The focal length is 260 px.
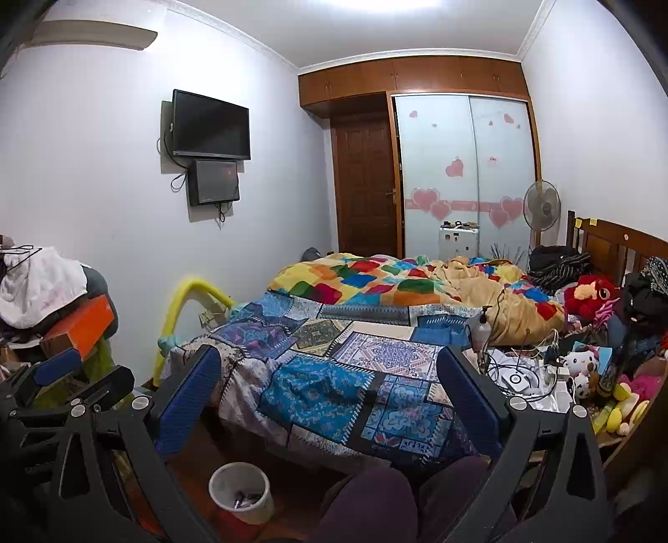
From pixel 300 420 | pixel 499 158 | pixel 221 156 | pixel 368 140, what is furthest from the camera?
pixel 368 140

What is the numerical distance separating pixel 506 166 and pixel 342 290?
2155 mm

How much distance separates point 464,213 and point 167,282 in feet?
8.27

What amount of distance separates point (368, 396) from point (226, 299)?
129.9 cm

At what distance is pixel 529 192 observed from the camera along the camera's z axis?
1.48 metres

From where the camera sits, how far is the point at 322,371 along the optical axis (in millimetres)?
653

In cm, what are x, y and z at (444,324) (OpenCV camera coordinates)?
(41.8, 16.9, 82.8)

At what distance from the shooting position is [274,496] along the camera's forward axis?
63.8 cm

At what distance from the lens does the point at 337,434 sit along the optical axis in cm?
53.7

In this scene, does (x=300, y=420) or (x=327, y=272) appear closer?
(x=300, y=420)

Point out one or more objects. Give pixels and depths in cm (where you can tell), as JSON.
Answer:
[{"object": "pump bottle", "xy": [480, 330], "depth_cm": 72.3}, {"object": "tangled cables", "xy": [517, 376]}]

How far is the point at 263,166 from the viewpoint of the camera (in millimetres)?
2026

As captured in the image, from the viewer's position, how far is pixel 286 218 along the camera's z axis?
2.43 m

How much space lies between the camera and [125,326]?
1014 mm

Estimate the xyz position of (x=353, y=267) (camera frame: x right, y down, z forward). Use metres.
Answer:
(0.156, -0.054, 1.460)

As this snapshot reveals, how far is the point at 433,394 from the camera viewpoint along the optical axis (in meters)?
0.52

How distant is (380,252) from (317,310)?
2335 mm

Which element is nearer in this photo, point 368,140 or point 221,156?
point 221,156
